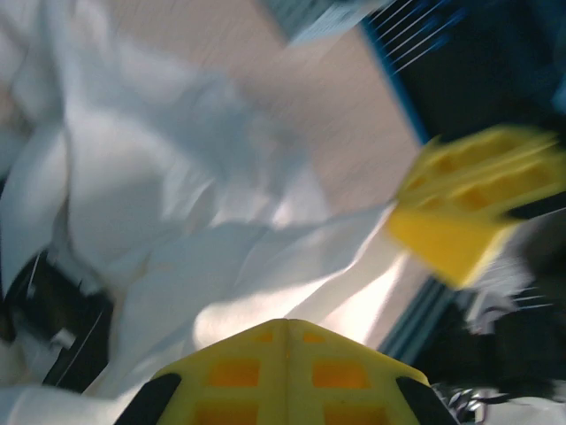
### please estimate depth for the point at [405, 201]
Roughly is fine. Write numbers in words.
One hundred twenty-four millimetres

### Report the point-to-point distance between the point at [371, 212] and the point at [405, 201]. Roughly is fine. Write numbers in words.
Thirteen millimetres

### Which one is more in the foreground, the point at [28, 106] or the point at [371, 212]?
The point at [371, 212]

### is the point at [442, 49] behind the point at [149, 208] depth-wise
Yes

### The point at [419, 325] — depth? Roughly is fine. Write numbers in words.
Four hundred forty-two millimetres

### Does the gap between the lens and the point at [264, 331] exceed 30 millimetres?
Yes

